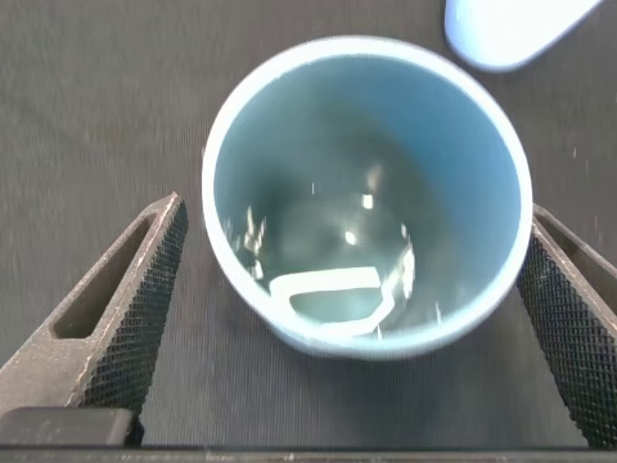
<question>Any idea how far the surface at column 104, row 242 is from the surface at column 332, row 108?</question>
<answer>Approximately 12.6 centimetres</answer>
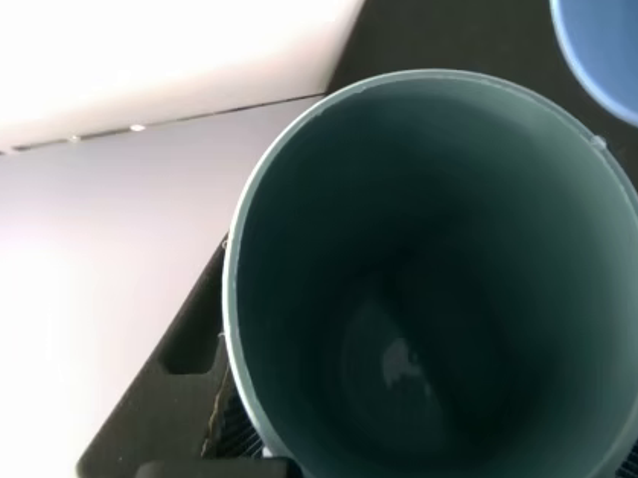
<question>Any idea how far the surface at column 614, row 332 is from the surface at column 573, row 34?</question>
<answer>Approximately 8.7 centimetres</answer>
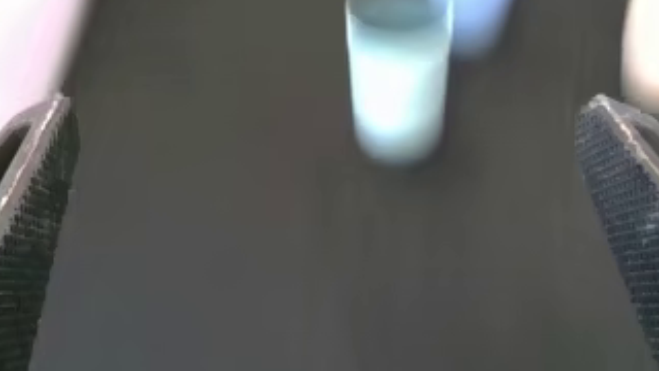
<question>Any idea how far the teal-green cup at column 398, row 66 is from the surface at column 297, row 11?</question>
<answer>Approximately 24.1 centimetres</answer>
